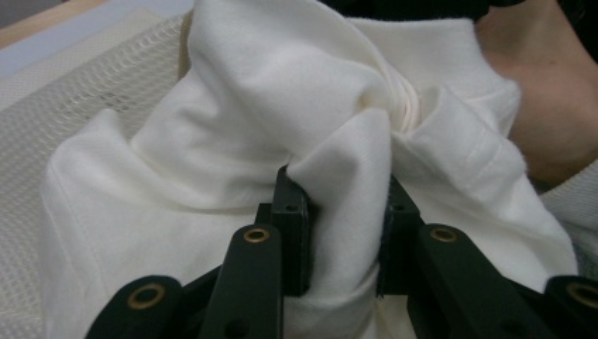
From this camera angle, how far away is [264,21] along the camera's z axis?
9.2cm

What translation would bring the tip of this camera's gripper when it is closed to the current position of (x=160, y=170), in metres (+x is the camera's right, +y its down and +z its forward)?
(-0.065, -0.006, 0.007)

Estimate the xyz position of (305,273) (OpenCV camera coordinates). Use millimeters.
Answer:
(2, 28, 81)

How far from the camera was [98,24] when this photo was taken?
345mm

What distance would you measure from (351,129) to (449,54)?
0.147ft

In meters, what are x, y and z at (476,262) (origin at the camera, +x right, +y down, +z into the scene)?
(0.037, 0.019, 0.063)

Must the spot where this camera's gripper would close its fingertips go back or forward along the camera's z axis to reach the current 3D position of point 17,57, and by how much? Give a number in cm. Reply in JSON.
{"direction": "forward", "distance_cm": 19.5}

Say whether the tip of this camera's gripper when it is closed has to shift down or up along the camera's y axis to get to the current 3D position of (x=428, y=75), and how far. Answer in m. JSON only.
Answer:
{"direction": "up", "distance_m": 0.036}

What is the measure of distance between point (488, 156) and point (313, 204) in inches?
1.97

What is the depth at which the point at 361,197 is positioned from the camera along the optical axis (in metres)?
0.078

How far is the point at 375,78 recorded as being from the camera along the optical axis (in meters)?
0.089

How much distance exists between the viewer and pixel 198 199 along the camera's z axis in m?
0.113

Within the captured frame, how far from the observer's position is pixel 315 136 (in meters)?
0.086

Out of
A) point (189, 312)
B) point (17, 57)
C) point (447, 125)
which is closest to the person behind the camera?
point (189, 312)

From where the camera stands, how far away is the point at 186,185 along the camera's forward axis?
11.5 cm

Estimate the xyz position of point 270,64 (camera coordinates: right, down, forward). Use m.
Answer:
(-0.008, -0.031, 0.089)

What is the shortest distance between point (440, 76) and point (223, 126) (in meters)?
0.072

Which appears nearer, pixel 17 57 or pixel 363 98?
pixel 363 98

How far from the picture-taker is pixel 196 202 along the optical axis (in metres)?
0.113

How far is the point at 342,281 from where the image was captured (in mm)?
74

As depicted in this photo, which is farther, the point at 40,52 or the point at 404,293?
the point at 40,52

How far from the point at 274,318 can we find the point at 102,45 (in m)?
0.362

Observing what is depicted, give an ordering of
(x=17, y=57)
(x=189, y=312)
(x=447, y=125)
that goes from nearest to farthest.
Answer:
(x=189, y=312), (x=447, y=125), (x=17, y=57)

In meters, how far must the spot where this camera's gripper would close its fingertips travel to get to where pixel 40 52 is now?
0.363

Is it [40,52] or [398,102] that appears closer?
[398,102]

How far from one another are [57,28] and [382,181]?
0.424m
